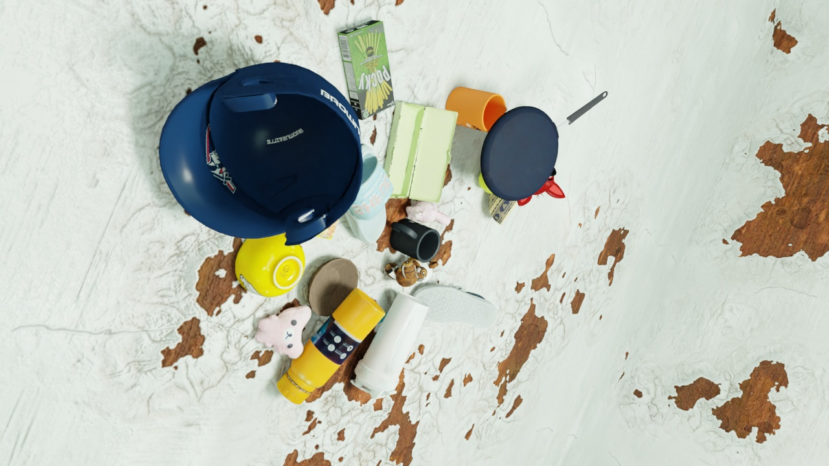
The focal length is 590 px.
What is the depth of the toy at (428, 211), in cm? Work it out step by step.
Edges: (406, 212), (451, 219)
True size across the view ≈ 9.4 cm
Size in pixels = sqrt((451 - 406)^2 + (219 - 212)^2) = 46 px
Depth = focal length * true size / size in pixels = 590 * 9.4 / 46 = 120.6 cm
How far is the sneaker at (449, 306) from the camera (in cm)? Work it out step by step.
Edges: (413, 296), (495, 307)
True size across the view ≈ 19.4 cm
Size in pixels = sqrt((495 - 413)^2 + (307 - 296)^2) = 83 px
Depth = focal length * true size / size in pixels = 590 * 19.4 / 83 = 137.9 cm
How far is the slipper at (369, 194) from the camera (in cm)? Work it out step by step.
Edges: (377, 158), (357, 238)
True size across the view ≈ 14.6 cm
Size in pixels = sqrt((377 - 357)^2 + (238 - 158)^2) = 82 px
Depth = focal length * true size / size in pixels = 590 * 14.6 / 82 = 105.0 cm
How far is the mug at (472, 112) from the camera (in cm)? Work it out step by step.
Edges: (446, 100), (505, 112)
True size across the view ≈ 12.4 cm
Size in pixels = sqrt((505 - 446)^2 + (112 - 100)^2) = 60 px
Depth = focal length * true size / size in pixels = 590 * 12.4 / 60 = 121.9 cm
